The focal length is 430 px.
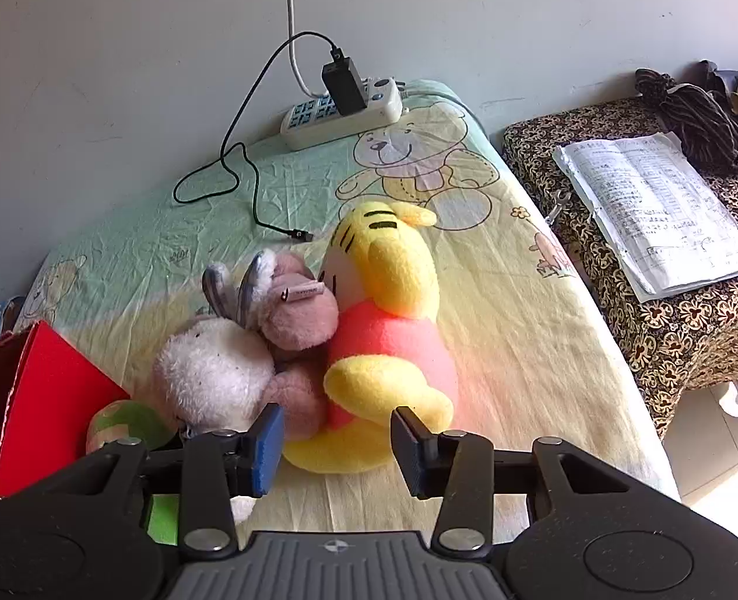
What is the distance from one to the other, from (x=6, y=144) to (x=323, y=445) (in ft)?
2.461

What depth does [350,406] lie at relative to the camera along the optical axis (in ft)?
0.670

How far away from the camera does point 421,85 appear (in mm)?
588

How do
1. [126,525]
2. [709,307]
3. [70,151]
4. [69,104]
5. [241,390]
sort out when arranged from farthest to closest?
1. [70,151]
2. [69,104]
3. [709,307]
4. [241,390]
5. [126,525]

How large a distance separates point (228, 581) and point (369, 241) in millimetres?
218

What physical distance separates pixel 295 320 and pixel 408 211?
110 millimetres

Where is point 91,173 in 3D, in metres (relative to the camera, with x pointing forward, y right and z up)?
(0.615, -0.471, 0.220)

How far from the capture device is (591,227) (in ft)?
1.661

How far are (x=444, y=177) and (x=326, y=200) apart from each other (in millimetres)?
135

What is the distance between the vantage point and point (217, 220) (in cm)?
53.0

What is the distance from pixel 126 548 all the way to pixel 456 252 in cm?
35.4

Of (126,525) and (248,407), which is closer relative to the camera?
(126,525)

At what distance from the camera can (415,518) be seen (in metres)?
0.245

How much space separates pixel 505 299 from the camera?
0.330m

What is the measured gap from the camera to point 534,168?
2.000 feet

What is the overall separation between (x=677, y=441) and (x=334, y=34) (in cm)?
105.0

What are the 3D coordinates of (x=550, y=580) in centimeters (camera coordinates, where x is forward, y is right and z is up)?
(4.6, 2.5, -3.7)

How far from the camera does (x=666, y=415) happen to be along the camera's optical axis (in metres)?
0.458

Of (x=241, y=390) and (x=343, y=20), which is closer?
(x=241, y=390)

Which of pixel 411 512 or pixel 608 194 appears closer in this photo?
pixel 411 512

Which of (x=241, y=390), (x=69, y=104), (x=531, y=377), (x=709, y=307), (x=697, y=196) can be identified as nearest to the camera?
(x=241, y=390)

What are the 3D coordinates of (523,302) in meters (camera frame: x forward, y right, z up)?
(0.323, 0.119, -0.001)

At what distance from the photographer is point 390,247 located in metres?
0.242
